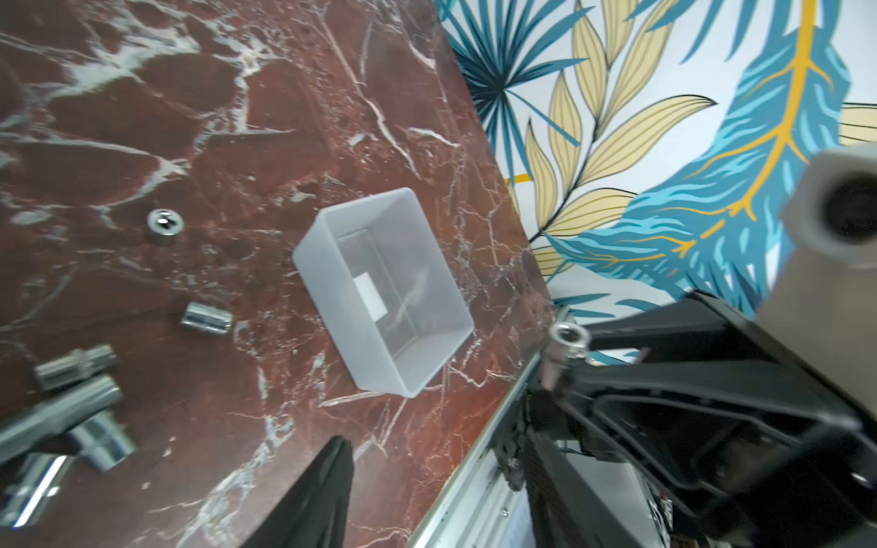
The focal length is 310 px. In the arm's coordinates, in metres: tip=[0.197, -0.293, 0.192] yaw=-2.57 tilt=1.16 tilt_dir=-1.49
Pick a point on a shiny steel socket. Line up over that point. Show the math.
Shiny steel socket: pixel (205, 318)
Going straight down, the gripper lands at: (238, 443)
Gap right in the image ≈ -0.042 m
Gap up in the image ≈ 0.068 m
Image right, in the arm's axes = (cos(yaw), sin(yaw)) = (cos(-2.57), sin(-2.57)) = (-0.841, -0.541)
Image up, in the arm's axes = (-sin(yaw), cos(yaw)) = (0.541, -0.841)
Move = gap right * image right + gap up * image up = -0.042 * (-0.841, -0.541) + 0.068 * (0.541, -0.841) = (0.072, -0.034) m
Goal = tip + move = (0.197, -0.293) + (0.072, -0.034) = (0.269, -0.327) m
Length of the move = sqrt(0.072^2 + (-0.034)^2) = 0.080 m
Lined up already (within 0.02 m)? 0.080 >= 0.02, so no
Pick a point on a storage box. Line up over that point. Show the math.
Storage box: pixel (367, 255)
Going straight down, the gripper lands at: (238, 443)
Gap right in the image ≈ 0.077 m
Gap up in the image ≈ 0.164 m
Image right, in the arm's axes = (cos(yaw), sin(yaw)) = (cos(-2.57), sin(-2.57)) = (-0.841, -0.541)
Image up, in the arm's axes = (-sin(yaw), cos(yaw)) = (0.541, -0.841)
Move = gap right * image right + gap up * image up = 0.077 * (-0.841, -0.541) + 0.164 * (0.541, -0.841) = (0.024, -0.180) m
Goal = tip + move = (0.197, -0.293) + (0.024, -0.180) = (0.221, -0.473) m
Length of the move = sqrt(0.024^2 + (-0.180)^2) = 0.182 m
Lined up already (within 0.02 m)? 0.182 >= 0.02, so no
